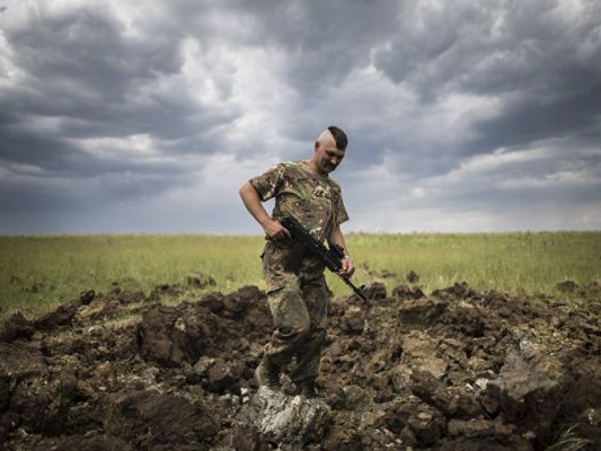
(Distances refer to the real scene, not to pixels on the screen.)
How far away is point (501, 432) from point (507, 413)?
37 centimetres

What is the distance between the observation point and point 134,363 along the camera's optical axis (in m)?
5.19

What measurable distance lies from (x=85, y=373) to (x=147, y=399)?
1.49 m

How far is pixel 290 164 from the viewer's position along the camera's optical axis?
415 centimetres

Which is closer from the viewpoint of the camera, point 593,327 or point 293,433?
point 293,433

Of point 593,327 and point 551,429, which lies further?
point 593,327

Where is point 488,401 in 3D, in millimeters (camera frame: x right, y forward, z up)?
(1515, 3527, -1419)

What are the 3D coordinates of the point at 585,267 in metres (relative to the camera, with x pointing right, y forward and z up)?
(7.10, 10.83, -1.05)

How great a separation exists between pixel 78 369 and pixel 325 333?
2.62m

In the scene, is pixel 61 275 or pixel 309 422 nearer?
pixel 309 422

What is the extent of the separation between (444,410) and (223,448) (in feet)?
5.73

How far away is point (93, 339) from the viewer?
5.86 meters

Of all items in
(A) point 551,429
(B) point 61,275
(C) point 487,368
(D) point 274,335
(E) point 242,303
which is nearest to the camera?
(A) point 551,429

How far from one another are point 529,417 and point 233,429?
7.33 feet

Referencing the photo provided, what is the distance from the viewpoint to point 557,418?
10.6ft

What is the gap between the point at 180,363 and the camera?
205 inches

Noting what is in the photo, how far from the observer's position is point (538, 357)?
3513 mm

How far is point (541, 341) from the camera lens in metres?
5.05

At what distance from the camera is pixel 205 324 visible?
597 centimetres

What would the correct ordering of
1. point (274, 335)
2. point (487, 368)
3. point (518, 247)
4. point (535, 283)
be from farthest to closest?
point (518, 247)
point (535, 283)
point (487, 368)
point (274, 335)

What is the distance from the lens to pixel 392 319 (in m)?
6.61

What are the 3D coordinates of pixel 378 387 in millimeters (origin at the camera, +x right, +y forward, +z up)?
(827, 4688, -1717)

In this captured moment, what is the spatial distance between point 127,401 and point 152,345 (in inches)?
67.6
